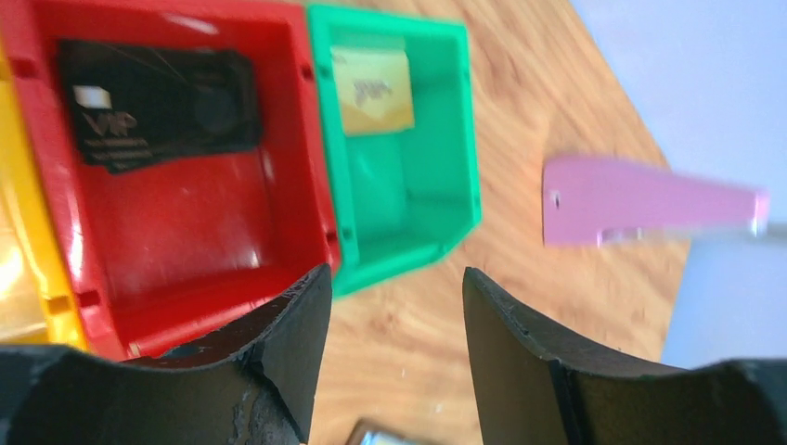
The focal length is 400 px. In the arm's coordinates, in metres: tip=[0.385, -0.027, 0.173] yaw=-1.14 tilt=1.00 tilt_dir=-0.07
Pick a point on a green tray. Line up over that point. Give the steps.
Green tray: at (403, 175)
Going straight down, the gripper lands at: (258, 239)
Offset right in the picture: about 0.125 m
Offset up in the picture: about 0.050 m
Picture right, in the arm's axes = (cos(yaw), sin(yaw)) = (cos(-1.14), sin(-1.14)) = (0.418, -0.909)
Picture up, in the arm's axes = (-sin(yaw), cos(yaw)) = (0.909, 0.418)
Move = offset right * picture right + offset up * picture up = 0.125 * (0.418, -0.909) + 0.050 * (0.909, 0.418) = (0.098, -0.093) m
Target = tip + move = (0.385, -0.027) + (0.098, -0.093) = (0.483, -0.120) m
Distance to move = sqrt(0.098^2 + (-0.093)^2) = 0.135 m
Lined up before moving (within 0.02 m)? 0.135 >= 0.02, so no
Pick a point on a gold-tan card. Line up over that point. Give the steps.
Gold-tan card: at (369, 69)
Going straight down, the gripper lands at: (258, 239)
Offset right in the picture: about 0.069 m
Offset up in the picture: about 0.120 m
Picture right, in the arm's axes = (cos(yaw), sin(yaw)) = (cos(-1.14), sin(-1.14)) = (0.418, -0.909)
Picture up, in the arm's axes = (-sin(yaw), cos(yaw)) = (0.909, 0.418)
Move = offset right * picture right + offset up * picture up = 0.069 * (0.418, -0.909) + 0.120 * (0.909, 0.418) = (0.138, -0.013) m
Target = tip + move = (0.385, -0.027) + (0.138, -0.013) = (0.523, -0.040) m
Distance to move = sqrt(0.138^2 + (-0.013)^2) = 0.139 m
Lined up before moving (within 0.02 m)? 0.139 >= 0.02, so no
